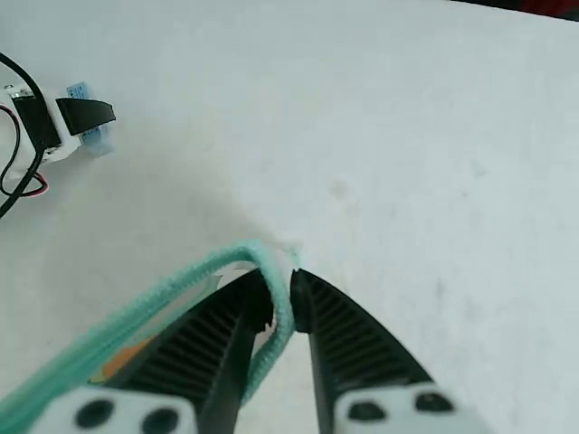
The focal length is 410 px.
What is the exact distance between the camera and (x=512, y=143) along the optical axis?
317 millimetres

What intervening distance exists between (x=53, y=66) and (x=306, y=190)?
0.23 meters

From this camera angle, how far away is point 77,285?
0.30 meters

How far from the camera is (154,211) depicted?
31.3 centimetres

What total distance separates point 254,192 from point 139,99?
0.12m

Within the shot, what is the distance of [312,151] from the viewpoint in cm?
31.9

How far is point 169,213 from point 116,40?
155 millimetres

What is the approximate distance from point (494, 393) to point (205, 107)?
11.88 inches

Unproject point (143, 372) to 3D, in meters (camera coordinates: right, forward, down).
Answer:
(-0.034, 0.089, 0.034)

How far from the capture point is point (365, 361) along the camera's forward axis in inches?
3.64

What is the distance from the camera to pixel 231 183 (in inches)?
12.43

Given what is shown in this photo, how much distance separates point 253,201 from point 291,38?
13.9 cm

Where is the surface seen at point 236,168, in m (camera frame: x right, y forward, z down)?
(-0.048, 0.318, -0.038)

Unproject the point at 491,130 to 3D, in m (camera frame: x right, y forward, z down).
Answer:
(0.151, 0.319, -0.068)

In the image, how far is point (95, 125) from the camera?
0.29m

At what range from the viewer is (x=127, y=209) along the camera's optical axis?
314 millimetres

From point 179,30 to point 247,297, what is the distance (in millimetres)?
294

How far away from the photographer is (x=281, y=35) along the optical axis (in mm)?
336
